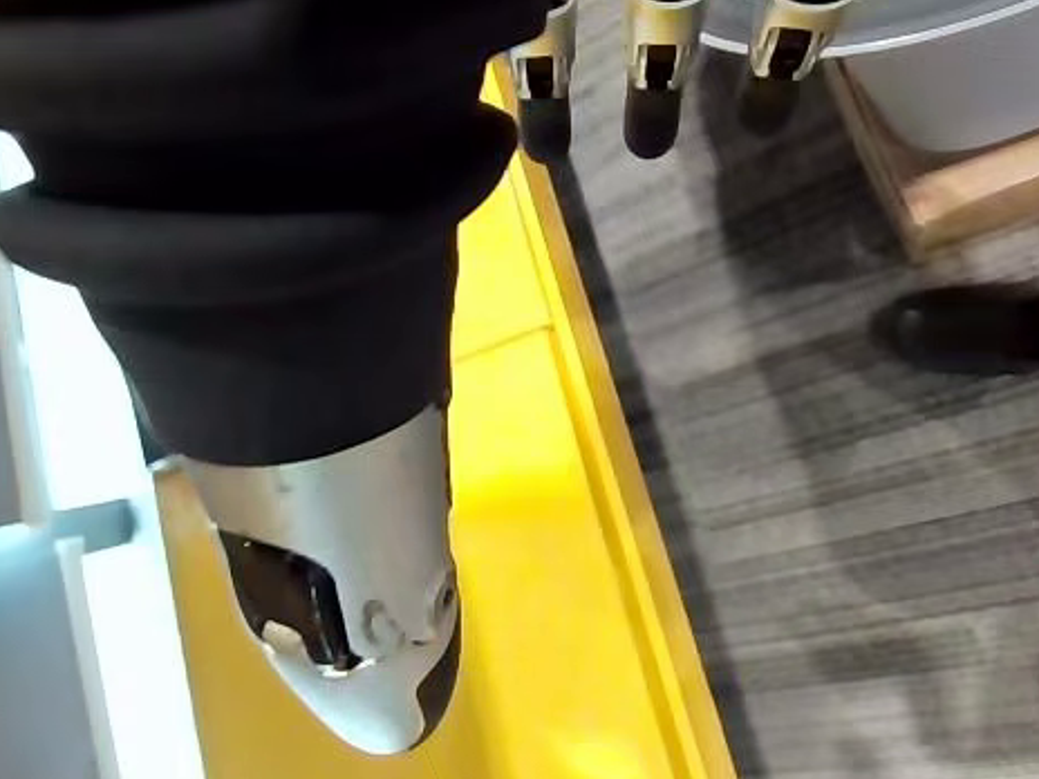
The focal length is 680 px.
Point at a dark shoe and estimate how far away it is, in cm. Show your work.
Position in the image: (957, 327)
Edges: (969, 287), (969, 374)
Apparent span = 374 − 287 = 87 px
Physical span ≈ 6.7 cm
Distance = focal length × physical span ÷ apparent span = 680 × 6.7 ÷ 87 = 52.4 cm
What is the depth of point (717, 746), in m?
0.425
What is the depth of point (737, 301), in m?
0.613
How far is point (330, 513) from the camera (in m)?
0.065
